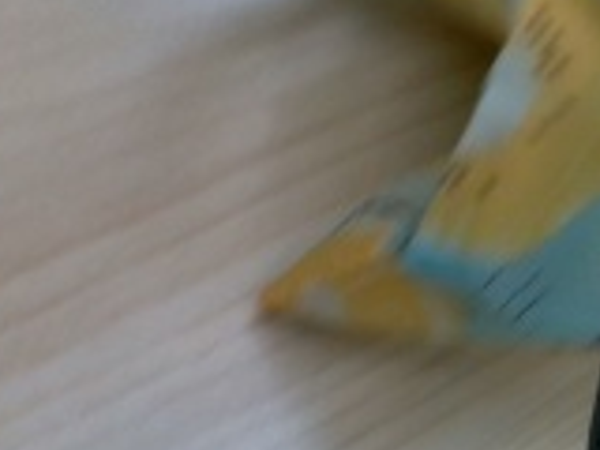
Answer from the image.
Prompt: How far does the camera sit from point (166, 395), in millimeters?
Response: 172 mm.

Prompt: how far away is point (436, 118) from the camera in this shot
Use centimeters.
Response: 23.6 cm.

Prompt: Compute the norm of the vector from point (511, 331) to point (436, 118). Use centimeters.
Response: 8.0 cm.

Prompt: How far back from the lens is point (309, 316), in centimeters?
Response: 19.0 cm.

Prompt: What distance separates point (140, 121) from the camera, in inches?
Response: 8.6 in.

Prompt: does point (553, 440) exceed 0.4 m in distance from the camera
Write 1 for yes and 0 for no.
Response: 0

